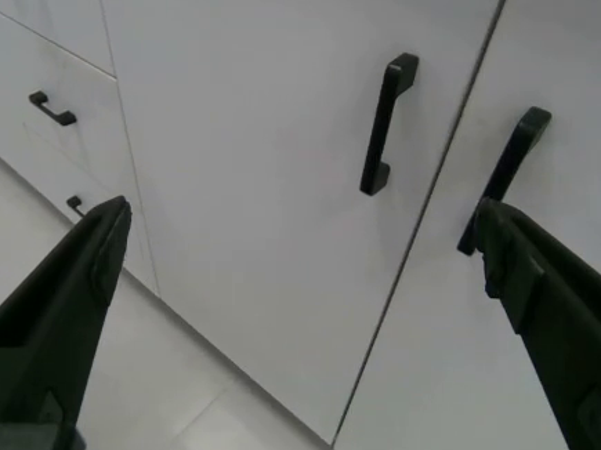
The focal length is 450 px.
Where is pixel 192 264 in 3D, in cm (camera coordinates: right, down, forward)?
(-15.4, 5.6, 63.6)

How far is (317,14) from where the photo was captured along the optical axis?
30.5 cm

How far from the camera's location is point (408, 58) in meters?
0.276

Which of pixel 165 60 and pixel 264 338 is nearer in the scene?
pixel 165 60

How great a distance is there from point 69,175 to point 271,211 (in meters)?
0.532

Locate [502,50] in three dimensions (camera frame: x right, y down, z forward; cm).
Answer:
(10.6, -9.3, 24.5)

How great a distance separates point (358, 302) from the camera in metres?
0.431

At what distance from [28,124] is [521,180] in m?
0.850

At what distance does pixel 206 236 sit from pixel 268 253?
115 mm

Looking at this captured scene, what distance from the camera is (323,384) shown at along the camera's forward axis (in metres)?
0.556

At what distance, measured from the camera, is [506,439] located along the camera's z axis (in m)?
0.391

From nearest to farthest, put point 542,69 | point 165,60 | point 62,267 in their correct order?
point 62,267 < point 542,69 < point 165,60

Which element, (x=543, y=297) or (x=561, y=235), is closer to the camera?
(x=543, y=297)

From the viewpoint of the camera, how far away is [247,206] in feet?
1.545

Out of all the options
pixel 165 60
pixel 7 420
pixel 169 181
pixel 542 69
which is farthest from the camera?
pixel 169 181

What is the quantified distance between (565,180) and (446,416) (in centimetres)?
26.4

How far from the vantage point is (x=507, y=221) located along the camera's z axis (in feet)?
0.356

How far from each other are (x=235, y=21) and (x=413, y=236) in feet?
0.716

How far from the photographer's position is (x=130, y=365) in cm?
81.6

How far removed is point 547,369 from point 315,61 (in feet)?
0.909

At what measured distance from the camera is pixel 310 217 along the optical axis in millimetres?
414

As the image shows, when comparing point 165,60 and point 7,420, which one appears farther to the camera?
point 165,60

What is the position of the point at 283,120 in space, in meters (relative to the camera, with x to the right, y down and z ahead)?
(-0.015, -0.086, 0.376)
